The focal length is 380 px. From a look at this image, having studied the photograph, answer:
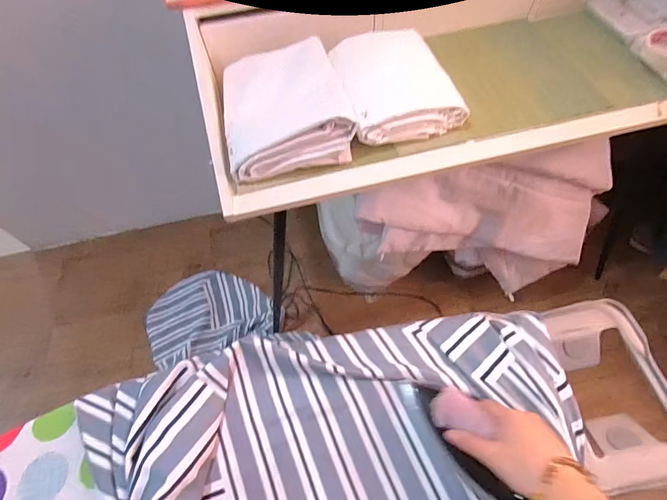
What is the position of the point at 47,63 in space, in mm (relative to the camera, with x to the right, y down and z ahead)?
(-1106, -722, 1458)

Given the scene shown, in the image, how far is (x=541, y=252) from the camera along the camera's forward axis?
1048 millimetres

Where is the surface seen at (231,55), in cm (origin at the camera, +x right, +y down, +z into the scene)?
(-22.3, -42.6, 82.7)

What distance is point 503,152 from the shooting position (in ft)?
2.341

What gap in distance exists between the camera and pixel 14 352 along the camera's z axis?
4.219ft

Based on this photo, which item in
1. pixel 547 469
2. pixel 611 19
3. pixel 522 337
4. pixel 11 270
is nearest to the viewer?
pixel 547 469

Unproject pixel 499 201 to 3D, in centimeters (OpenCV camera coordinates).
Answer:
(41.0, -12.1, 93.2)

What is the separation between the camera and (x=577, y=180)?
888 mm

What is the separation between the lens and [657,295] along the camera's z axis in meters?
1.283

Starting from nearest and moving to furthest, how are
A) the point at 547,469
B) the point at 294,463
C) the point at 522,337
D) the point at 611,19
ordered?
the point at 547,469, the point at 294,463, the point at 522,337, the point at 611,19

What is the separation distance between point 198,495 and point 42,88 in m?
1.678

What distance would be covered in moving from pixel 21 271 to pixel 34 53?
82.4cm

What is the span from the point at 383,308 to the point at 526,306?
473 mm

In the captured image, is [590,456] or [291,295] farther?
[291,295]

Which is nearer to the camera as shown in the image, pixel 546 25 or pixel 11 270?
pixel 546 25

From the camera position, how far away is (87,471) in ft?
1.621

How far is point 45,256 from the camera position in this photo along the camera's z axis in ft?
4.809

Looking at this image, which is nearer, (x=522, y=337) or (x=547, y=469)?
(x=547, y=469)

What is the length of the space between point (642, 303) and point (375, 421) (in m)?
1.278

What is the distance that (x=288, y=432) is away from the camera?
52.1 centimetres

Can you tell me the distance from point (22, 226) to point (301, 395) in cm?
154.8

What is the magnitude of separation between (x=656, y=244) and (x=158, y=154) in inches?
81.63

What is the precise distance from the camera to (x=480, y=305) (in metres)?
1.332
